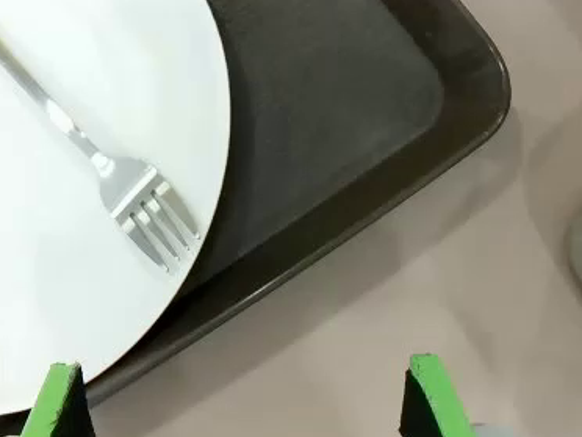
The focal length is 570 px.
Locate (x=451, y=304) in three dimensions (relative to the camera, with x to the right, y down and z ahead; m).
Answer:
(0.070, 0.037, 0.238)

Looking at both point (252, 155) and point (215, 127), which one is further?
point (252, 155)

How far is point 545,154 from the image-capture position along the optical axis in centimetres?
24.3

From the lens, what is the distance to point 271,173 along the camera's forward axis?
242 mm

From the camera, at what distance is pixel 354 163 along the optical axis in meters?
0.242

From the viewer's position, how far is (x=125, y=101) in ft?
0.762

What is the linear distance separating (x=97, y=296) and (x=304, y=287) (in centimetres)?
8.7

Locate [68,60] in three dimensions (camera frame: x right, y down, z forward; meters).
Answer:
(-0.100, -0.072, 0.236)

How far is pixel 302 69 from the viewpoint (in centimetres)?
24.7

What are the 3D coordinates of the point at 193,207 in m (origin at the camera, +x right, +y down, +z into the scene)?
(-0.038, -0.004, 0.221)

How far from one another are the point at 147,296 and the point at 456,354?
0.132 metres

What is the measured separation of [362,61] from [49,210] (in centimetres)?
15.3

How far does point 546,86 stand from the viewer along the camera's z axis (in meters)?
0.246

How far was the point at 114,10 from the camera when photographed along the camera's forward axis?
0.235 metres

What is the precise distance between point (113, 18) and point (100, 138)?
2.20 inches

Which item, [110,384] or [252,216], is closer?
[110,384]

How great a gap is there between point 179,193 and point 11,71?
0.104 meters

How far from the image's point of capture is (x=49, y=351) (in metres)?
0.222

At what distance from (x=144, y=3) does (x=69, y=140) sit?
0.069m

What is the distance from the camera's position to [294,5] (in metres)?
0.250

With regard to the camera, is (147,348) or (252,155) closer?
(147,348)
